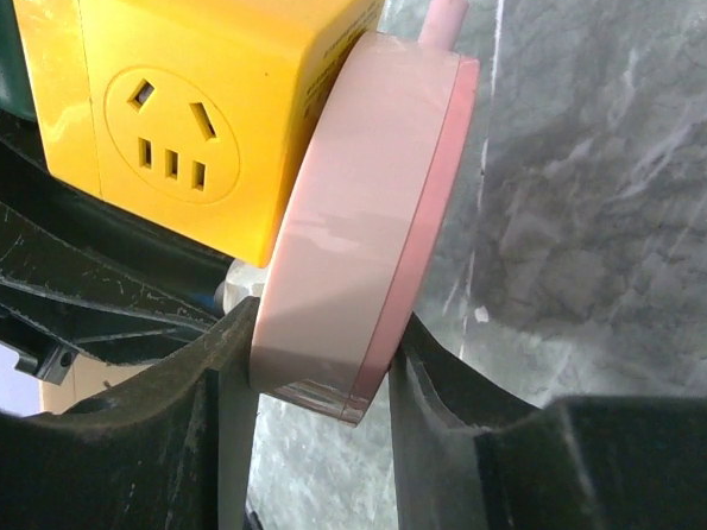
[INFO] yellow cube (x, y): (190, 94)
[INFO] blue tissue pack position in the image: Not in this picture.
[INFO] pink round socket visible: Yes.
